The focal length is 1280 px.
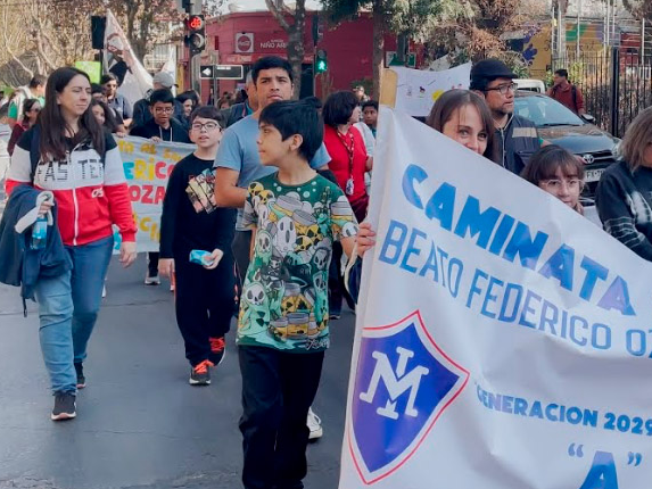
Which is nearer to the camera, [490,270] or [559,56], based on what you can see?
[490,270]

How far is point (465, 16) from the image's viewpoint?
32715mm

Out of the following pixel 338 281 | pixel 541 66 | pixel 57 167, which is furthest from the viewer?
pixel 541 66

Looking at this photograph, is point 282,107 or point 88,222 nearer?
point 282,107

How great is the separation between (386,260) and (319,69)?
69.7 ft

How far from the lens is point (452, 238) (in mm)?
3843

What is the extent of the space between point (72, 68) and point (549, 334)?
12.4 ft

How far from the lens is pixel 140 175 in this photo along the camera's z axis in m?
10.6

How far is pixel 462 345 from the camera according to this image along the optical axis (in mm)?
3712

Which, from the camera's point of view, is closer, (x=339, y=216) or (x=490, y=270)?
(x=490, y=270)

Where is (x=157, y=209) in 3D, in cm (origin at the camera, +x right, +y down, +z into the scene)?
(-137, -28, 1066)

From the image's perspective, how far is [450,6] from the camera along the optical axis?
32.2m

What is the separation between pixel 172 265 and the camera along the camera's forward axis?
6.90m

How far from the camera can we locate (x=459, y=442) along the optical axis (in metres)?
3.67

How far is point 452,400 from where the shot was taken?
3686mm

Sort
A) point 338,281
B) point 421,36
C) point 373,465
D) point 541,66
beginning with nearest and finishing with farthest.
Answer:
point 373,465, point 338,281, point 421,36, point 541,66

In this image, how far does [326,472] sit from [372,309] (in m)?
2.07

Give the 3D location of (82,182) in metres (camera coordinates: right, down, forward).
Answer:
(-1.23, -0.32, 6.66)

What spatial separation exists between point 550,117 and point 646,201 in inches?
500

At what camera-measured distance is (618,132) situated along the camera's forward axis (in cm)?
2196

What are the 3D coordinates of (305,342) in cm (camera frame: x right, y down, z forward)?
(-8, 37, 491)

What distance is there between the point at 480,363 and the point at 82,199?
3.44 m

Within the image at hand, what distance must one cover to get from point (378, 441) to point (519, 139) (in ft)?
10.3
